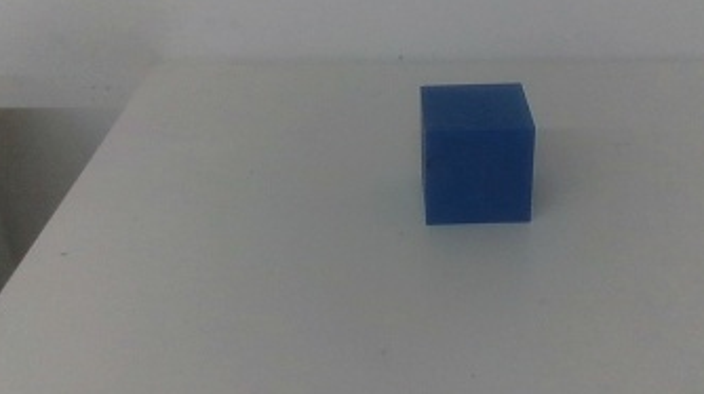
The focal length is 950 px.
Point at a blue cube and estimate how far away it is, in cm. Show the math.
Pixel: (475, 114)
Edge pixels: (478, 85), (478, 222)
Span in the image = 222 − 85 = 137 px
Actual span ≈ 6.6 cm
Depth = focal length × actual span / span in the image = 950 × 6.6 / 137 = 45.8 cm
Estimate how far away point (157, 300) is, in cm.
41.5
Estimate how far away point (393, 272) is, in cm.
42.7
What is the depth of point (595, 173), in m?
0.50
